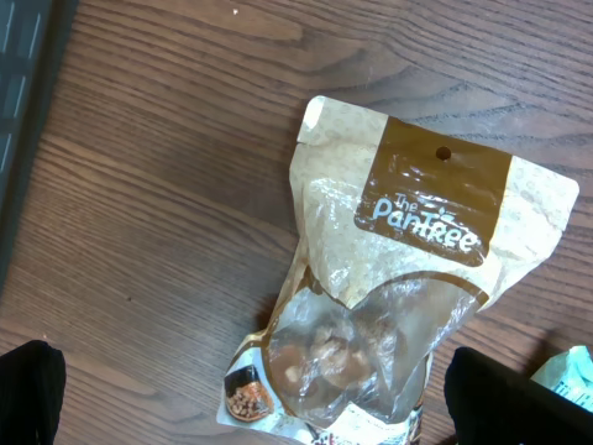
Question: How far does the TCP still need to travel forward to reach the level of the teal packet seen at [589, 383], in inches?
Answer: 3.5 inches forward.

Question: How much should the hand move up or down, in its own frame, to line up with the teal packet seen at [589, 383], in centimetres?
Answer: The gripper should go 10.6 centimetres down.

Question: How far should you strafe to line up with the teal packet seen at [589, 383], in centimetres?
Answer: Should be 19.0 centimetres to the right.

